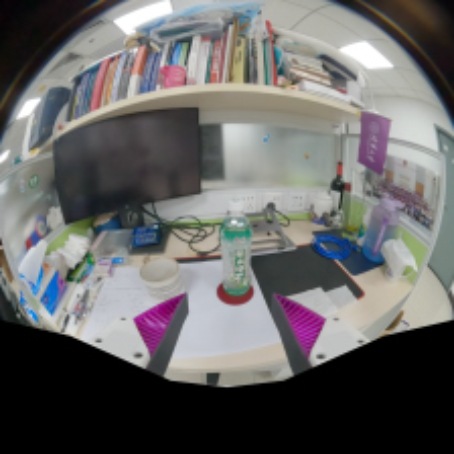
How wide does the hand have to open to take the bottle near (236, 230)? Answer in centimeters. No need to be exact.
5 centimeters.
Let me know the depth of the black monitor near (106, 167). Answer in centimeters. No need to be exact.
45 centimeters.
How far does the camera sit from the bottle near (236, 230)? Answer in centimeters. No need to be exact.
31 centimeters.
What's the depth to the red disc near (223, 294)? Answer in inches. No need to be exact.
15 inches.
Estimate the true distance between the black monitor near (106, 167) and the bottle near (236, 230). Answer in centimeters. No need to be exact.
48 centimeters.
